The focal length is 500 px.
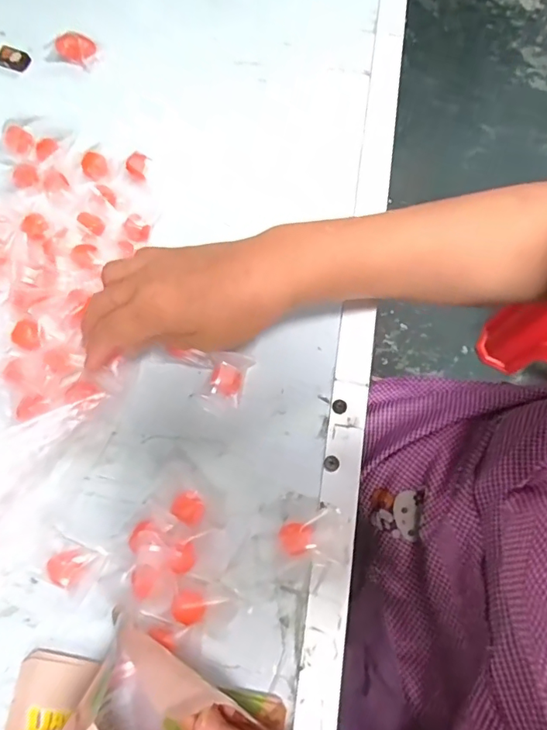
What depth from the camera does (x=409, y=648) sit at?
14.94 inches

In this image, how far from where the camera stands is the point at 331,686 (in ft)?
0.94

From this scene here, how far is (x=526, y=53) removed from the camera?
133.9cm

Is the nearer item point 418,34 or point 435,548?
point 435,548

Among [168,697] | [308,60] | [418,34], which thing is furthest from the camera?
[418,34]

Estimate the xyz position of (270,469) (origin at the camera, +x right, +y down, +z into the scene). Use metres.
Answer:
(-0.002, 0.069, 0.331)

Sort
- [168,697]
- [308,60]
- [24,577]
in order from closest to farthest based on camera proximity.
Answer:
[168,697]
[24,577]
[308,60]

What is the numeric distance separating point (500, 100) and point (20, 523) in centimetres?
144.5

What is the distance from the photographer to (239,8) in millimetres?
449

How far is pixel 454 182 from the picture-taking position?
4.012 ft

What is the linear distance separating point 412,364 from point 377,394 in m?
0.61

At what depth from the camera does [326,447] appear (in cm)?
33.5

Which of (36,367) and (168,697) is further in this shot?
(36,367)

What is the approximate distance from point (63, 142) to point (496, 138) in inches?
44.87

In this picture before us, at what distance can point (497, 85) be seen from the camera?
4.235ft

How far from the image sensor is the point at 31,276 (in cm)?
34.9

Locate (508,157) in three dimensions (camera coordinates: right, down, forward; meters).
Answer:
(0.573, -0.505, 1.210)

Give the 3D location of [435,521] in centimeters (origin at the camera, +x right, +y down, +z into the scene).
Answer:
(11.9, 11.5, 36.6)

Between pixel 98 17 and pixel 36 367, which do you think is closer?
pixel 36 367

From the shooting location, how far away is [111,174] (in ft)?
1.31

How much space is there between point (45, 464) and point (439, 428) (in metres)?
0.28

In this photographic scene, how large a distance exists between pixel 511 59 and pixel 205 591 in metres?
1.57

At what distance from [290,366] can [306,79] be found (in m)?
0.26
